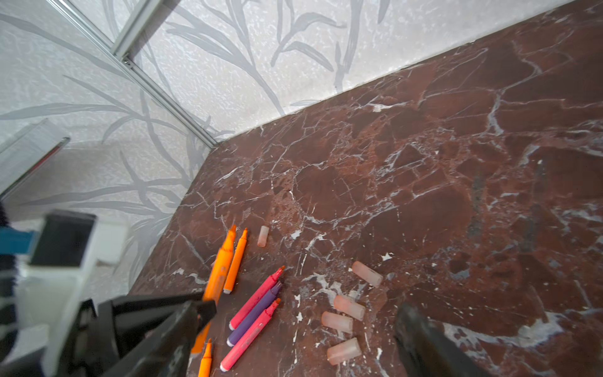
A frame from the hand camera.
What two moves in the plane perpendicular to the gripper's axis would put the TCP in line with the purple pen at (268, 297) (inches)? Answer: The in-plane displacement from the gripper axis to the purple pen at (268, 297) amounts to 1.4 in left and 7.9 in down.
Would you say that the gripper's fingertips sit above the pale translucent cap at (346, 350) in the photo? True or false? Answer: True.
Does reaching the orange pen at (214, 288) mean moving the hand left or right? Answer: I'd say left.
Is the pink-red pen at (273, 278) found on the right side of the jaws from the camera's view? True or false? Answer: False.
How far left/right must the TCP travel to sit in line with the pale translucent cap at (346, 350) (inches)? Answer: It's 2.4 in right.
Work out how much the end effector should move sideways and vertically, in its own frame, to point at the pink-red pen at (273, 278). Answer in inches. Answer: It's 1.2 in left and 7.3 in down in the gripper's frame.
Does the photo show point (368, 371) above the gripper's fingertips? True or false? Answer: False.
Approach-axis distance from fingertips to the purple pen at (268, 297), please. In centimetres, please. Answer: It's 16.2 cm.
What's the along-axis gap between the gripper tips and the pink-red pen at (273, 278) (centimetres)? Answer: 18.5 cm more.
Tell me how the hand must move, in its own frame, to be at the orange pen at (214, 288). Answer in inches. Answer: The TCP reaches the orange pen at (214, 288) after a tool-frame translation of 3.1 in left, 3.7 in down and 3.6 in forward.
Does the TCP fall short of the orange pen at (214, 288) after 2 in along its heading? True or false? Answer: True.
